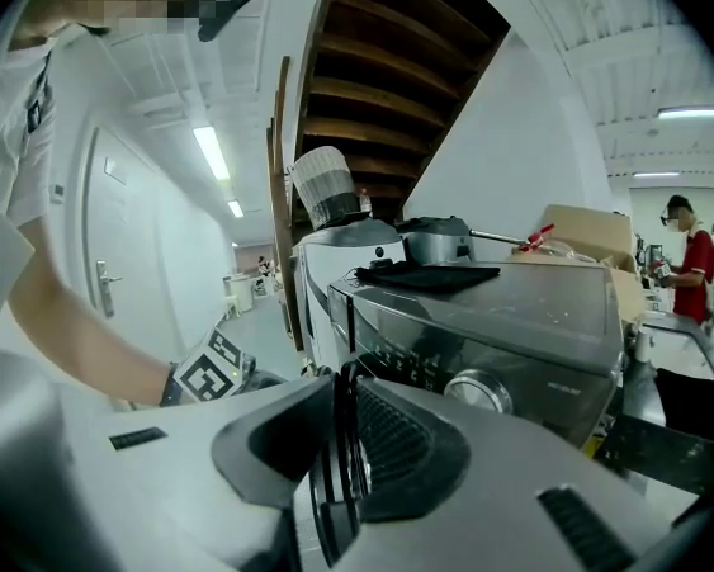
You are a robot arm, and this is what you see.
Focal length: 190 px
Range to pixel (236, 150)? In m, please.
1.927 m
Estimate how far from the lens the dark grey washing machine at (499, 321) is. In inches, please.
7.0 in
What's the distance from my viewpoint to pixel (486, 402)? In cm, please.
13.1 cm
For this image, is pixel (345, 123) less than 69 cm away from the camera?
no
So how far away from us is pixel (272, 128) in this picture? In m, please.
1.460 m
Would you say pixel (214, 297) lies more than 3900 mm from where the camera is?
no
